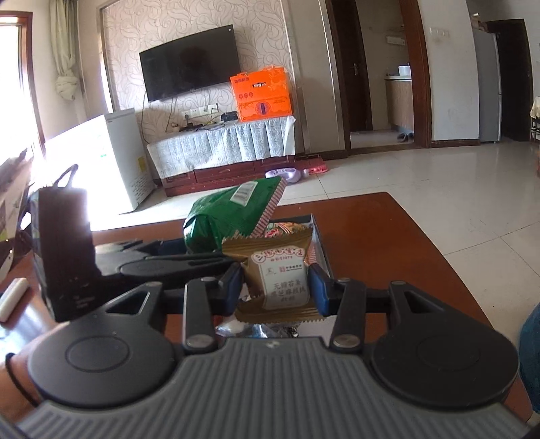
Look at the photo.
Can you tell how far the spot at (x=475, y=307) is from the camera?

23.1 centimeters.

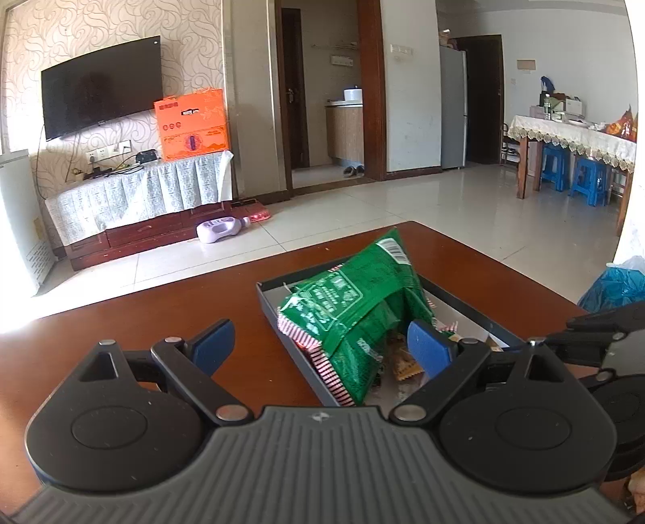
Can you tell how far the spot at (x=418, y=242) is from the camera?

52.5 centimeters.

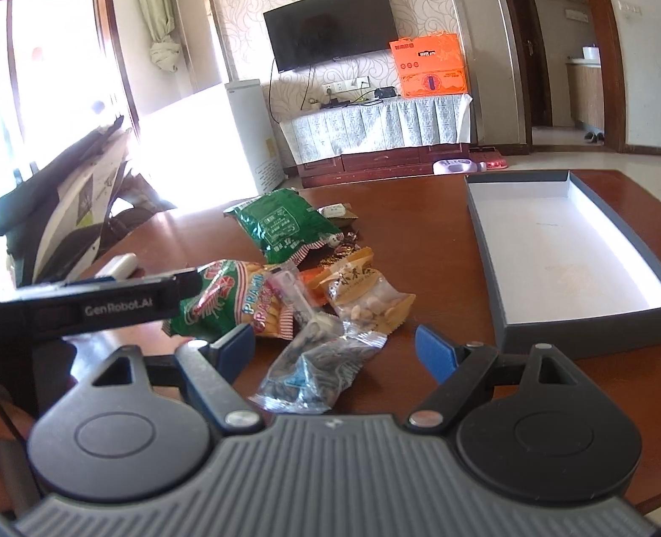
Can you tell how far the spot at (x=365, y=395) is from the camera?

20.9 centimeters.

